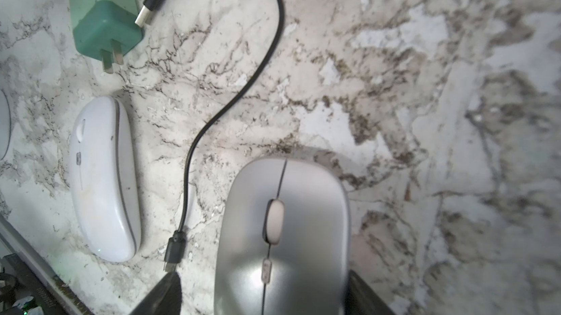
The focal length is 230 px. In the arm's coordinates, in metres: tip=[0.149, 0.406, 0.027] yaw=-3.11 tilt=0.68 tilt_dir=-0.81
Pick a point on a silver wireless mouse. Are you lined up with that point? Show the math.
Silver wireless mouse: at (281, 237)
Where the gripper would land if it went straight down: (255, 286)
Gap right in the image ~ 0.013 m
Gap up in the image ~ 0.023 m
Image right, in the arm's axes = (cos(yaw), sin(yaw)) = (cos(-3.11), sin(-3.11)) = (-1.000, -0.032)
Image up, in the arm's axes = (-sin(yaw), cos(yaw)) = (0.032, -1.000)
Move = gap right * image right + gap up * image up = 0.013 * (-1.000, -0.032) + 0.023 * (0.032, -1.000) = (-0.012, -0.023) m
Target = tip + move = (0.149, 0.406) + (-0.012, -0.023) = (0.137, 0.383) m
Length of the move = sqrt((-0.012)**2 + (-0.023)**2) = 0.026 m
Lined up (within 0.02 m)? 0.026 >= 0.02, so no
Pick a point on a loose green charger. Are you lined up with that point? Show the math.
Loose green charger: at (103, 23)
Where the gripper would land if it went straight down: (255, 286)
Gap right in the image ~ -0.103 m
Gap up in the image ~ 0.129 m
Image right, in the arm's axes = (cos(yaw), sin(yaw)) = (cos(-3.11), sin(-3.11)) = (-1.000, -0.032)
Image up, in the arm's axes = (-sin(yaw), cos(yaw)) = (0.032, -1.000)
Move = gap right * image right + gap up * image up = -0.103 * (-1.000, -0.032) + 0.129 * (0.032, -1.000) = (0.107, -0.126) m
Target = tip + move = (0.149, 0.406) + (0.107, -0.126) = (0.256, 0.280) m
Length of the move = sqrt(0.107**2 + (-0.126)**2) = 0.165 m
Lined up (within 0.02 m)? 0.165 >= 0.02, so no
